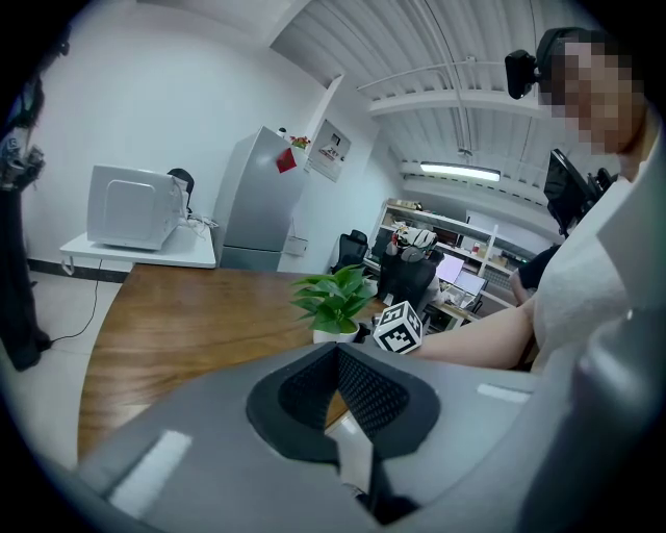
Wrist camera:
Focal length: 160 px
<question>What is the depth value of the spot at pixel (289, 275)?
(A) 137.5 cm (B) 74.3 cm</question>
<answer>(B)</answer>
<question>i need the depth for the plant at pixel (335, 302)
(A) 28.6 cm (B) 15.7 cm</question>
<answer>(A)</answer>
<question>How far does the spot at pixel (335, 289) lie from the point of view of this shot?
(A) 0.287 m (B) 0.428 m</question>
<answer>(A)</answer>
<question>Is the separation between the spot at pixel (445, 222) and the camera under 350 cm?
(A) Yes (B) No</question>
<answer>(A)</answer>
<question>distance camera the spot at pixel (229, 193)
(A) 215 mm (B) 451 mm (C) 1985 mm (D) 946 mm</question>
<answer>(D)</answer>
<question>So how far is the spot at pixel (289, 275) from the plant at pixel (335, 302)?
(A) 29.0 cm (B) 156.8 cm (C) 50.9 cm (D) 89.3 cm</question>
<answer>(C)</answer>
